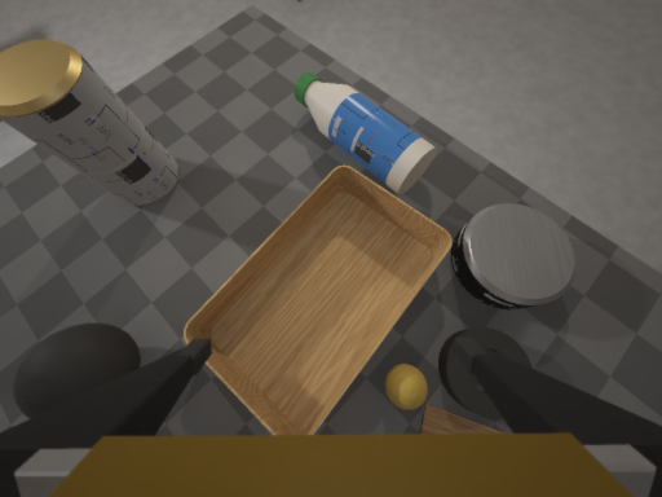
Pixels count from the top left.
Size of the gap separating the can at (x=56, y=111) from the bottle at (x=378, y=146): 0.142 m
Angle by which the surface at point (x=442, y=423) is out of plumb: 90°
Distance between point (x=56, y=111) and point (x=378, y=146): 0.225 m
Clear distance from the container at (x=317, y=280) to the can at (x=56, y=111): 0.131 m
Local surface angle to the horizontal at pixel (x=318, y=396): 0°
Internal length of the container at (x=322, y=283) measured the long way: 0.183 m
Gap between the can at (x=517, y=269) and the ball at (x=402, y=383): 0.078 m
